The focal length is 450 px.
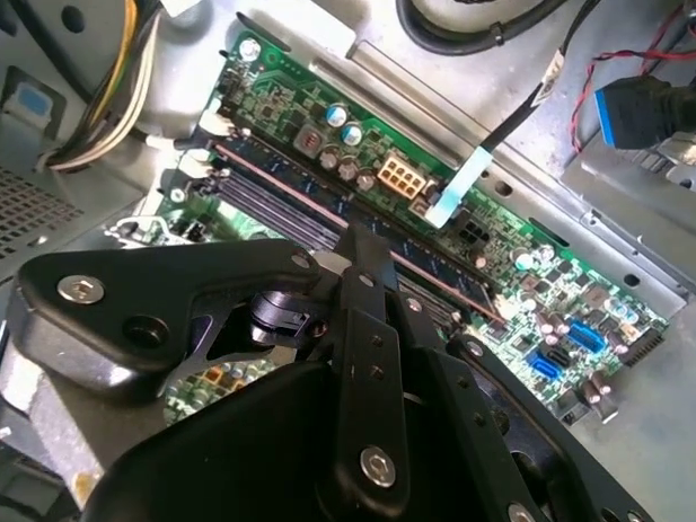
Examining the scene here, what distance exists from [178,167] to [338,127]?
2.70 inches

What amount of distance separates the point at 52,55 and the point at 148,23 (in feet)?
0.168

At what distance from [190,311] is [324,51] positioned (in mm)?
145

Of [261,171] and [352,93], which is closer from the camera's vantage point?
[261,171]

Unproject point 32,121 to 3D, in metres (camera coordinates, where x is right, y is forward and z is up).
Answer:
(-0.147, 0.206, 0.065)

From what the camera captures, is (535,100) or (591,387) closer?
(535,100)

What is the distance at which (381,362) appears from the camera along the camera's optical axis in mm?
86

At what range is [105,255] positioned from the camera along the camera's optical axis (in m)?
0.079

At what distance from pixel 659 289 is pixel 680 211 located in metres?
0.113

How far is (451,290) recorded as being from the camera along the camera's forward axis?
0.186 m

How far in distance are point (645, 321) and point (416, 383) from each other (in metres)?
0.185

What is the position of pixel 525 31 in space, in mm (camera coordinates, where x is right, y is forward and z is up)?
(68, 172, 89)

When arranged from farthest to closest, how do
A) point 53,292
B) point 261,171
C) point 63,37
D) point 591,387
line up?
point 591,387
point 63,37
point 261,171
point 53,292

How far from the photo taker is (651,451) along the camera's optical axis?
203 mm

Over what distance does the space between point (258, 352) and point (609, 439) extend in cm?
20.5

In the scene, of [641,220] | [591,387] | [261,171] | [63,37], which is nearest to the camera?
[641,220]

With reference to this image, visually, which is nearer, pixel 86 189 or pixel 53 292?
pixel 53 292

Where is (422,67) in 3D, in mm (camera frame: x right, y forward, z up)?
(32, 191, 83)

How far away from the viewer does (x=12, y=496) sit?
213 mm

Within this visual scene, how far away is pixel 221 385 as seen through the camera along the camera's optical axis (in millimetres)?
255

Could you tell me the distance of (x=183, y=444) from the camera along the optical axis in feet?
0.198

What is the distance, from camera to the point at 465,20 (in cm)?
18.2

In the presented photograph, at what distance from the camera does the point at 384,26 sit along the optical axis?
0.185 m
